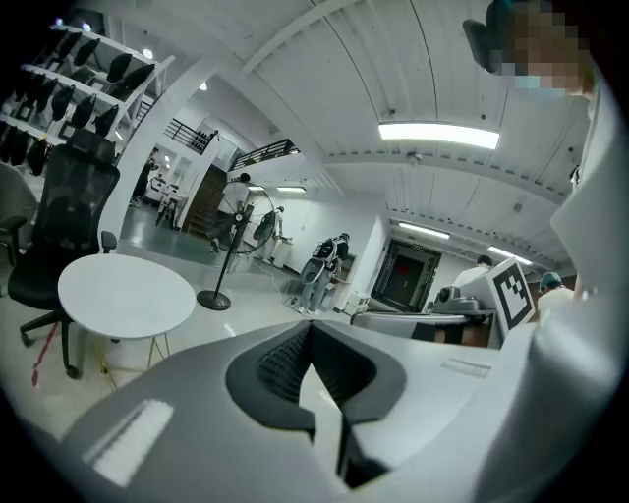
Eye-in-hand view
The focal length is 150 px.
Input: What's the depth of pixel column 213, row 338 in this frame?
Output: 102.4cm
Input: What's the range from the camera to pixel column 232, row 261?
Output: 262.1cm
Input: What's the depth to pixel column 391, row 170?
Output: 231.5cm
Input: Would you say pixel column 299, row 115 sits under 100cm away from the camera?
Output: No
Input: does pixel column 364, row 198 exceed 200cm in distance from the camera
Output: Yes
